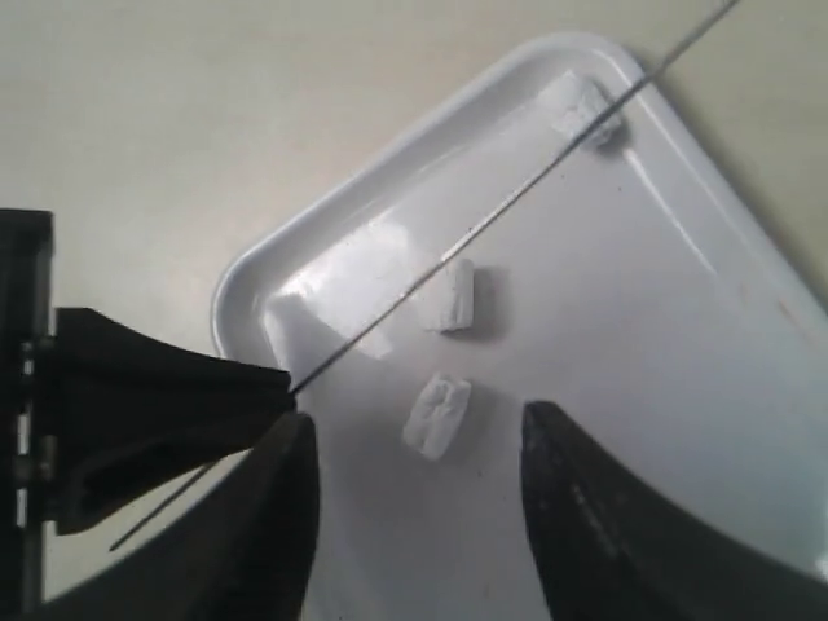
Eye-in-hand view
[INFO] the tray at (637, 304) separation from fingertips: 4.9 inches
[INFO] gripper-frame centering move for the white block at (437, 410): right by 0.4 inches, then down by 2.1 inches
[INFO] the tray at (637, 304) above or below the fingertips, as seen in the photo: above
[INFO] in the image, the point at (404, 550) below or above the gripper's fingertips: below
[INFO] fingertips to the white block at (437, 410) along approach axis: 4.2 inches
